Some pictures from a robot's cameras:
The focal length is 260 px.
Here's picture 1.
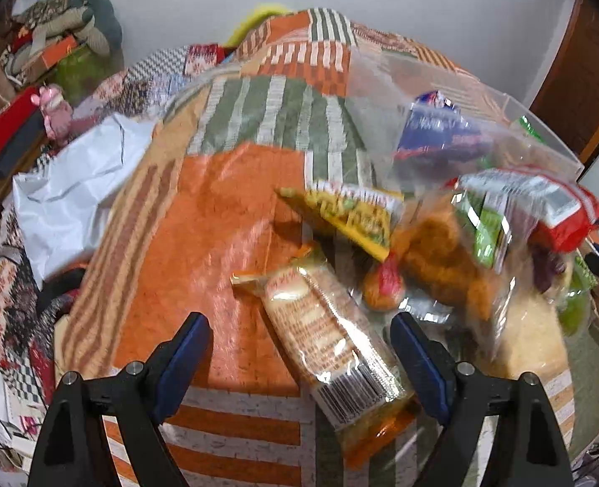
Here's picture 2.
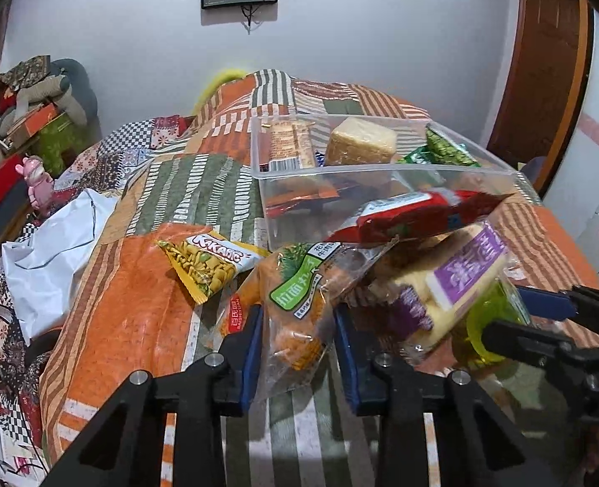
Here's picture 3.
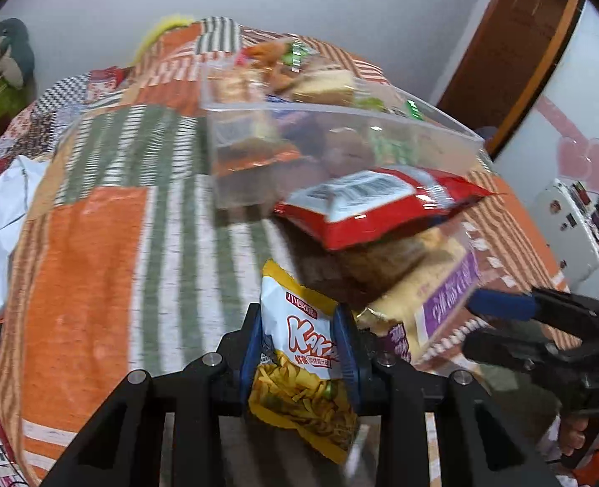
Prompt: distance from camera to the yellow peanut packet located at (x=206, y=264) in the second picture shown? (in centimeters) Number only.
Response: 16.8

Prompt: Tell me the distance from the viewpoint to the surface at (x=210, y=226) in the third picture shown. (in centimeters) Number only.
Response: 17.3

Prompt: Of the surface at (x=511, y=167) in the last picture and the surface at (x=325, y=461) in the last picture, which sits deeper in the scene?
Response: surface at (x=511, y=167) in the last picture

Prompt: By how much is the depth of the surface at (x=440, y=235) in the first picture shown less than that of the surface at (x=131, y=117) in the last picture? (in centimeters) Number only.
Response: 10.3

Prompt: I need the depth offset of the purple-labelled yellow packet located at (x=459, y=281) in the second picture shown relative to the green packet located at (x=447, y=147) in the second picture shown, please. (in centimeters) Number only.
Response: -7.4

